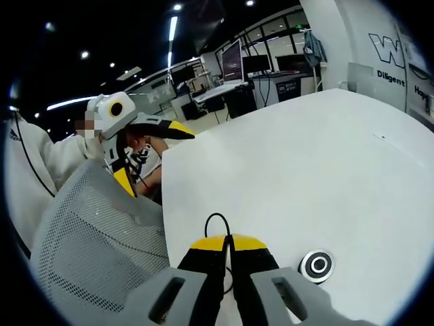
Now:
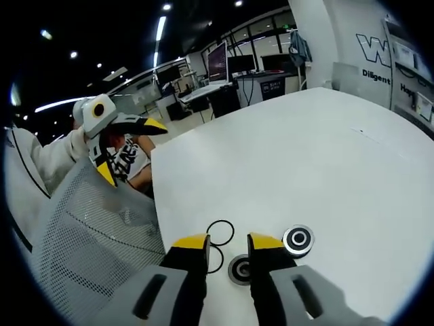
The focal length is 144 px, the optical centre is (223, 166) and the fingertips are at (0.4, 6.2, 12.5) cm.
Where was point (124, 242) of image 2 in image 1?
[131, 247]
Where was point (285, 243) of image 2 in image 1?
[303, 269]
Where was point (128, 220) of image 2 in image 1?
[139, 221]
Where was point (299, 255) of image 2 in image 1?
[316, 282]
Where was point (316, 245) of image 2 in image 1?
[336, 272]
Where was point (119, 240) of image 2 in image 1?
[126, 244]
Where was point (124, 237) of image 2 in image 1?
[132, 240]
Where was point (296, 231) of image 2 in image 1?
[316, 257]
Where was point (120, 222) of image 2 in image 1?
[129, 223]
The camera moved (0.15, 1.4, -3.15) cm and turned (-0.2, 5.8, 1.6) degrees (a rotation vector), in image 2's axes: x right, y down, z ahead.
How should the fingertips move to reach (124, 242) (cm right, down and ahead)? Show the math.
Same point in image 1: (131, 247)
Lens distortion: too large to triangulate
Estimated depth ≈ 16.1 cm
Right of the camera ≈ -15.5 cm
Down from the camera ≈ 11.9 cm
Offset = (right, down, depth) − fingertips = (-15.5, 11.9, 16.1) − (0.4, 6.2, 12.5) = (-15.9, 5.7, 3.6) cm
Between the fingers? no
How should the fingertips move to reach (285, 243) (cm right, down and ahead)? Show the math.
Same point in image 1: (303, 269)
Lens distortion: too large to triangulate
Estimated depth ≈ 14.6 cm
Right of the camera ≈ 7.6 cm
Down from the camera ≈ 9.4 cm
Offset = (right, down, depth) − fingertips = (7.6, 9.4, 14.6) − (0.4, 6.2, 12.5) = (7.2, 3.2, 2.1) cm
Between the fingers? no
